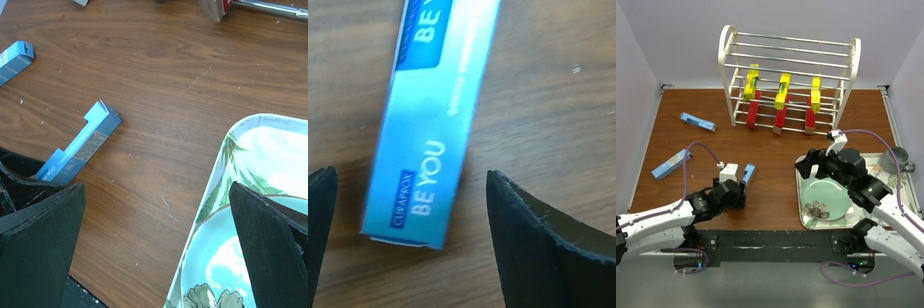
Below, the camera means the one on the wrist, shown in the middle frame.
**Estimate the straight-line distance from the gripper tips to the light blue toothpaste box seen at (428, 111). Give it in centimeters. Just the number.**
3.6

